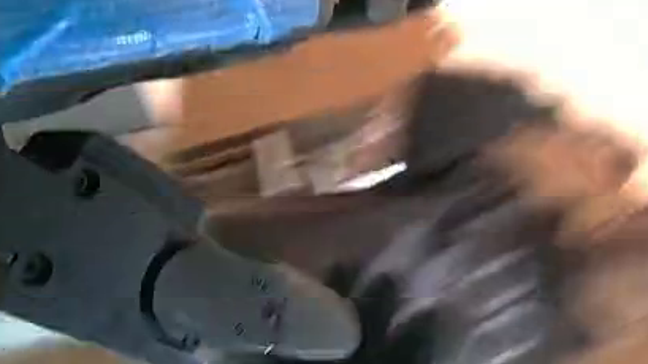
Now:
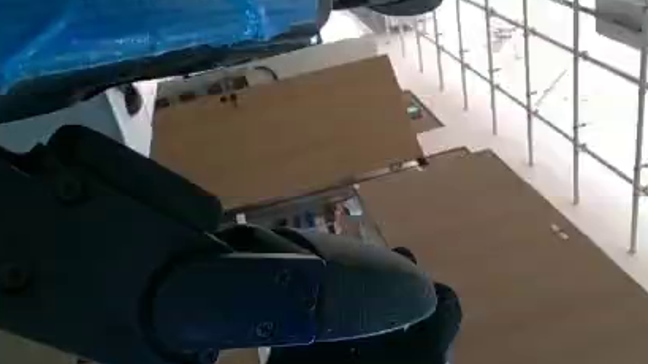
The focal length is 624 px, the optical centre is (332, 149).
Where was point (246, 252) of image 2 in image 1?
on the gripper
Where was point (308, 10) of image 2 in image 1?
on the gripper
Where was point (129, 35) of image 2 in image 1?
on the gripper
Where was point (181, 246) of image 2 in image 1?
on the gripper
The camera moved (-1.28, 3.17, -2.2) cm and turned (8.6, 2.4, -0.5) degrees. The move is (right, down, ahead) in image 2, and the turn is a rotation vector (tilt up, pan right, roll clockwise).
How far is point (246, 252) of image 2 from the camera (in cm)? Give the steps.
Match in image 1: it moves with the camera, so can't triangulate
Depth by eye ≈ 8.4 cm
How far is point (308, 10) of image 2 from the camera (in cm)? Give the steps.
Match in image 1: it moves with the camera, so can't triangulate
Depth by eye ≈ 8.0 cm
